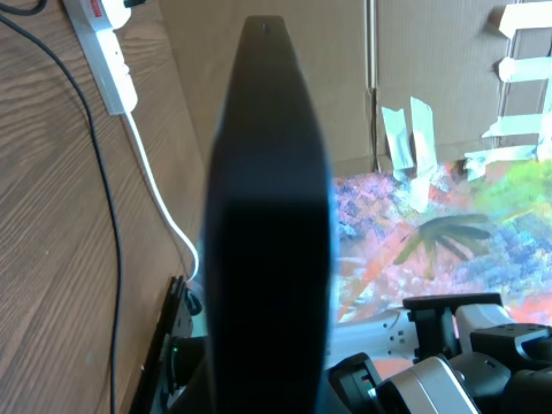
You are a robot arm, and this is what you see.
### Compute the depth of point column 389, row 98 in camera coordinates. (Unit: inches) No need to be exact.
roughly 35 inches

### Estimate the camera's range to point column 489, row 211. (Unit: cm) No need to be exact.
roughly 108 centimetres

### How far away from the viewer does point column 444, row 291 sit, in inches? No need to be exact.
roughly 49 inches

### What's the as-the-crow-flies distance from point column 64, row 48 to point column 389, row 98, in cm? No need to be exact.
roughly 71 centimetres

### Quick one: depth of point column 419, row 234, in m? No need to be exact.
roughly 1.12 metres

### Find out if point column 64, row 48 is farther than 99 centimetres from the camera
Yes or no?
no

